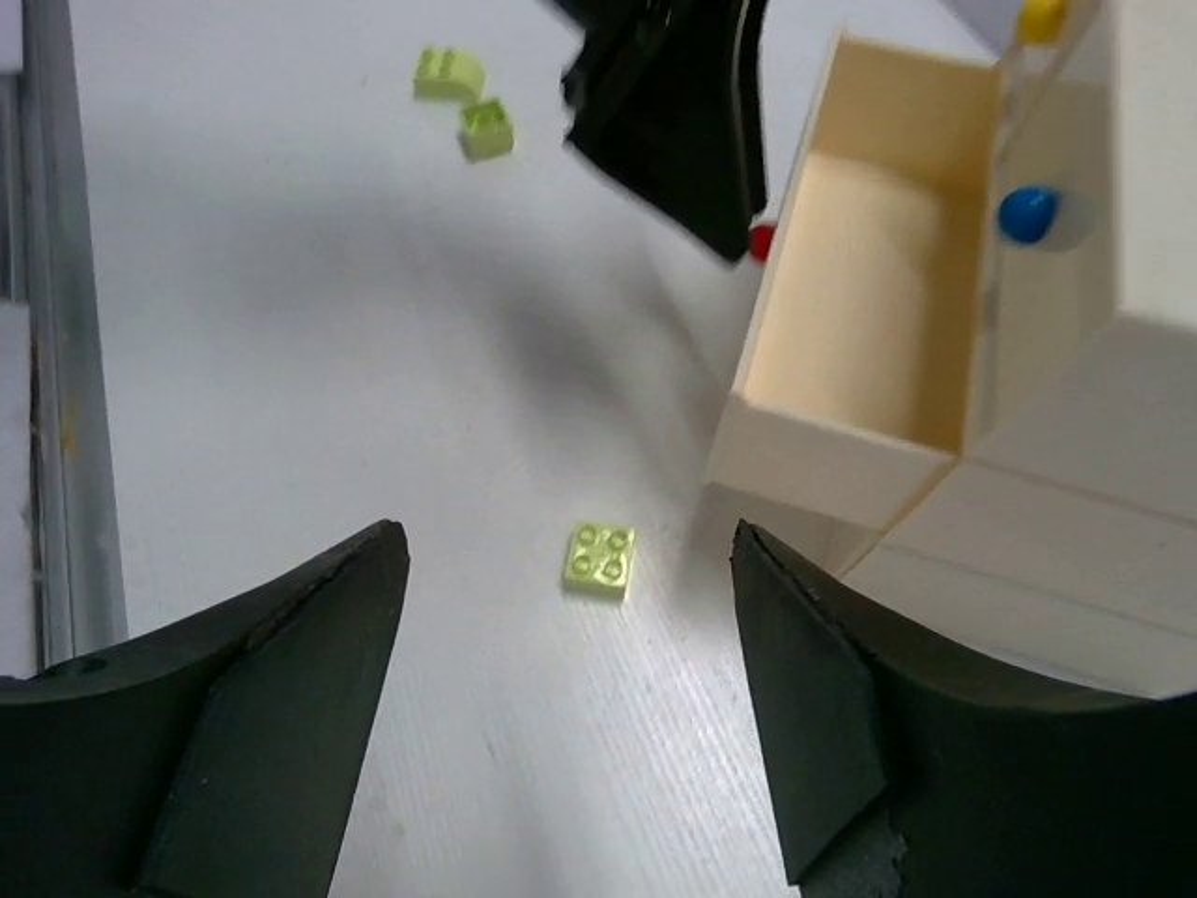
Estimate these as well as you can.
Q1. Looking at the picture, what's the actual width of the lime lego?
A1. About 33 millimetres.

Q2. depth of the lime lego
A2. About 373 millimetres.

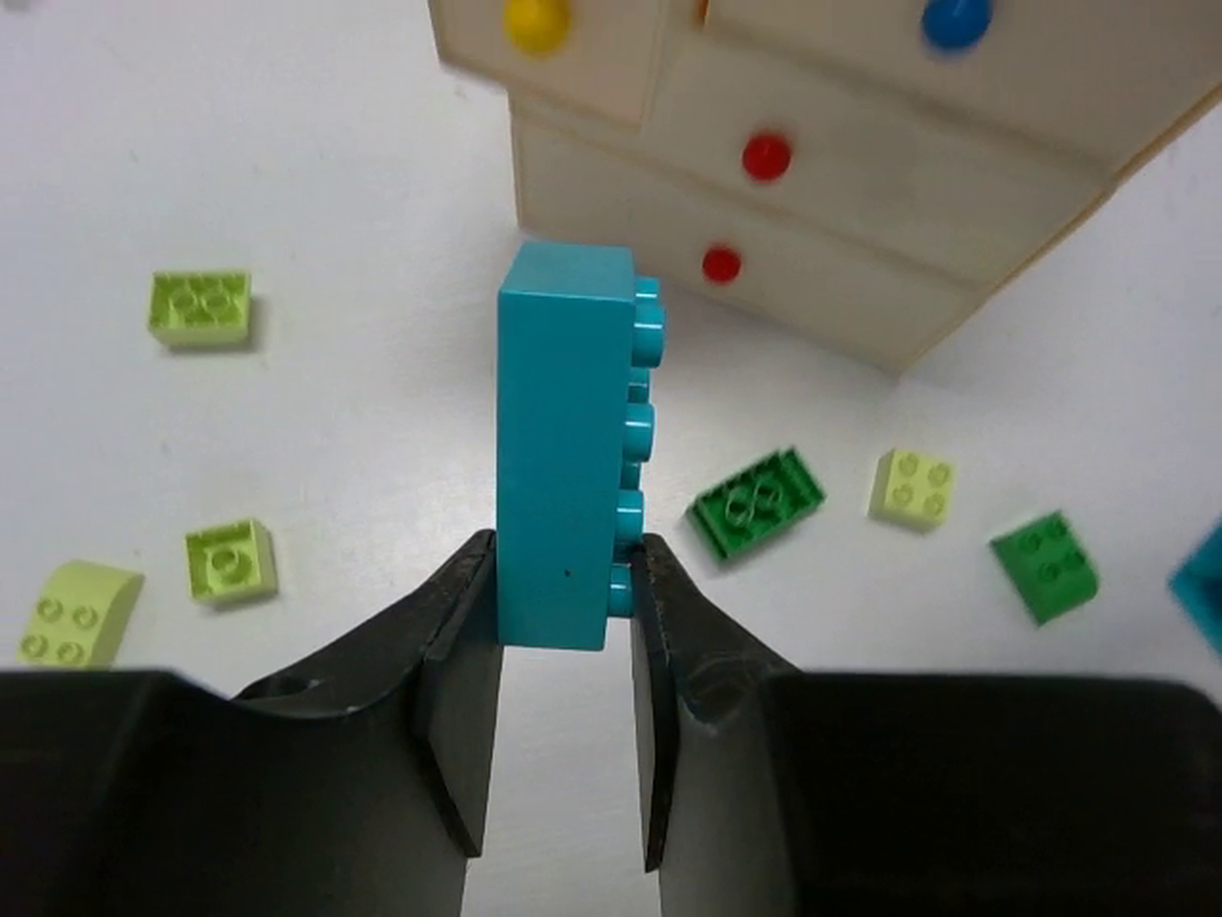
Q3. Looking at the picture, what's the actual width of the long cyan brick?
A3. About 24 millimetres.

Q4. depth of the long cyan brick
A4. About 116 millimetres.

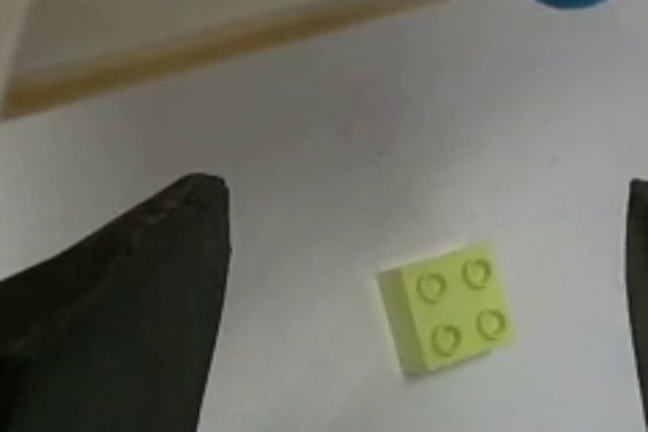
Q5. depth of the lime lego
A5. About 321 millimetres.

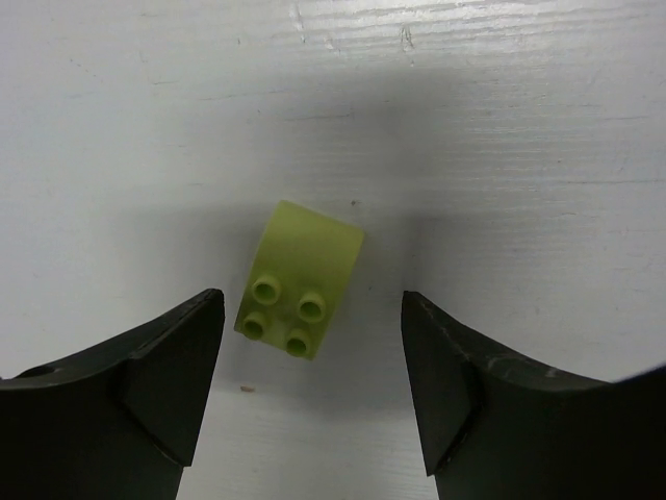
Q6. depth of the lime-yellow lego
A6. About 132 millimetres.

